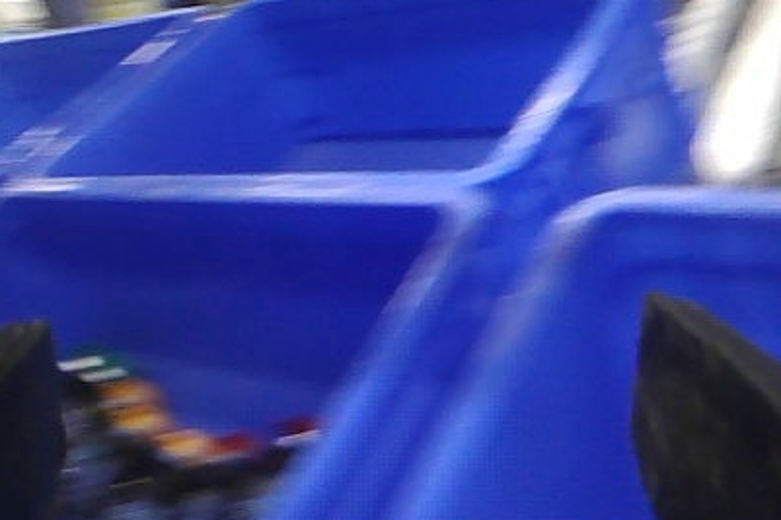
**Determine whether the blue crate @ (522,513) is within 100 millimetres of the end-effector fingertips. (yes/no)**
No

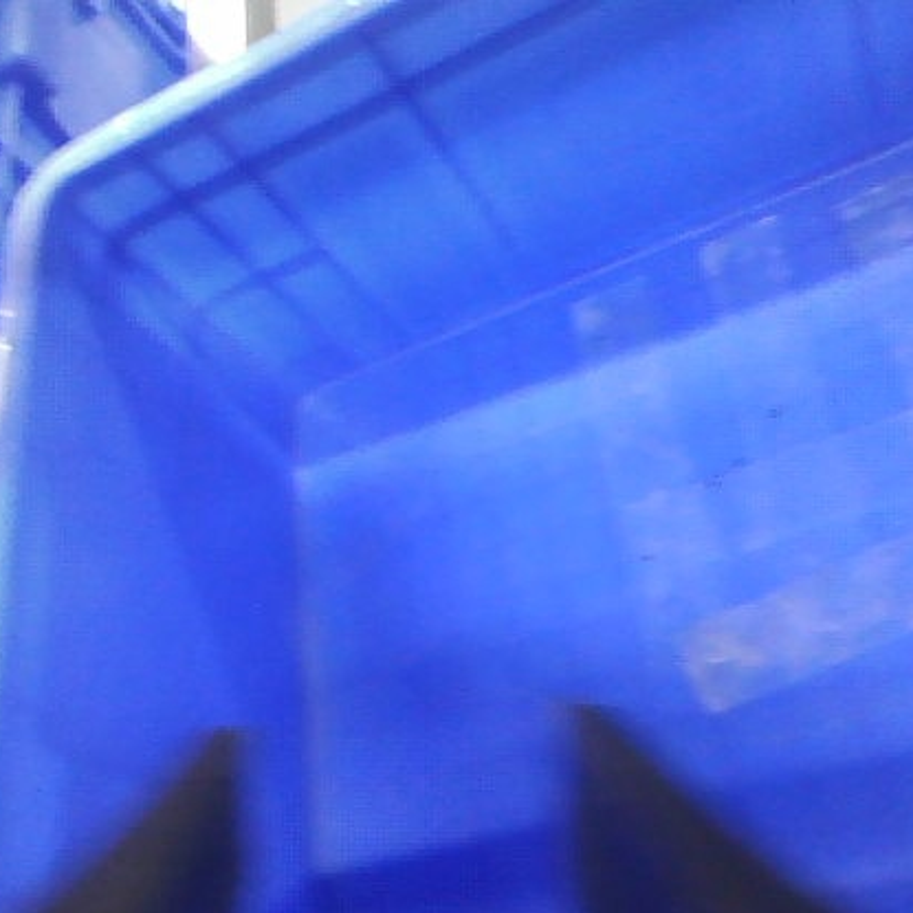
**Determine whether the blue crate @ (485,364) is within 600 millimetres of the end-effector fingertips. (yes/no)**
Yes

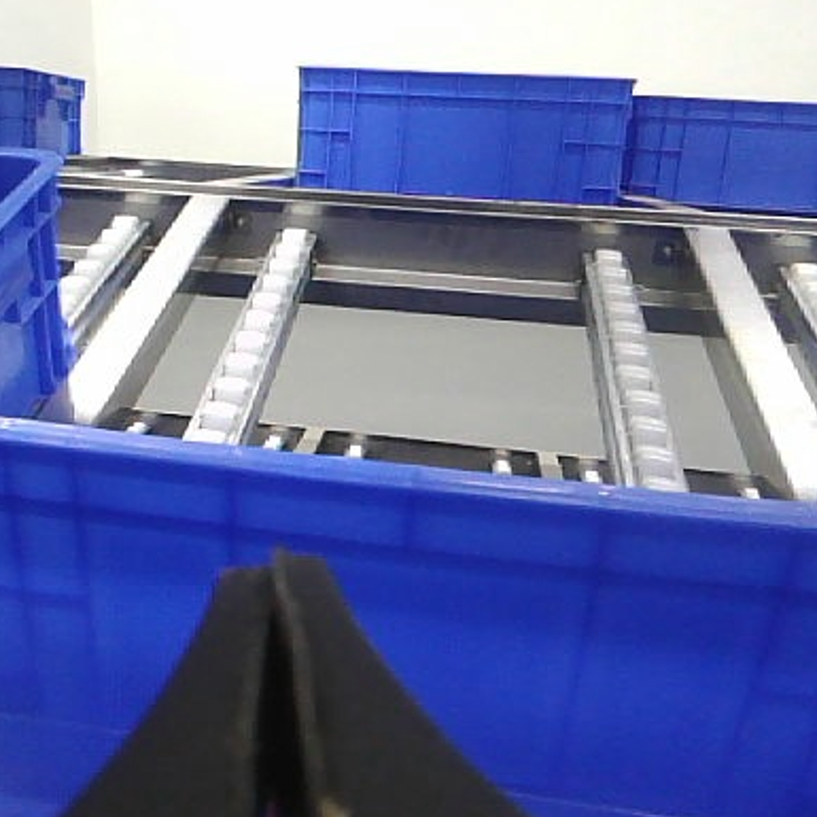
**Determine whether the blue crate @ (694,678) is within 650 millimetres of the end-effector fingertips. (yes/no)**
Yes

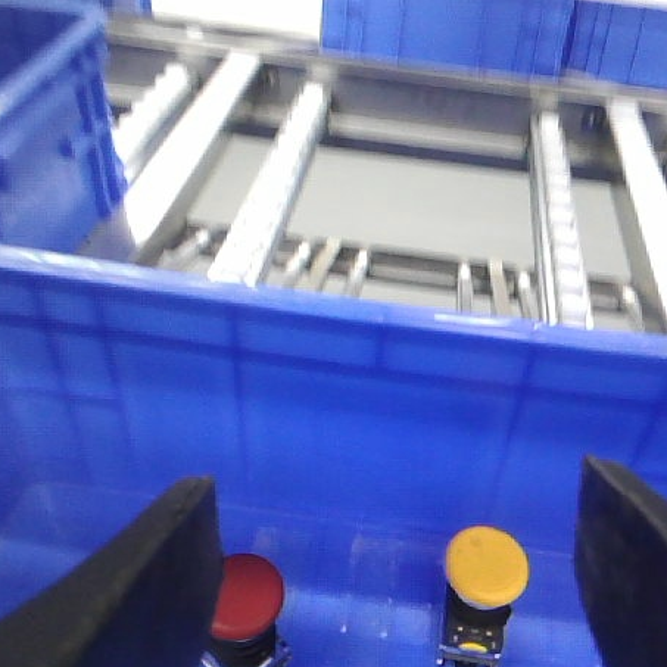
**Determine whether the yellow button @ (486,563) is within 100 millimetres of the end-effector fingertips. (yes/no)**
No

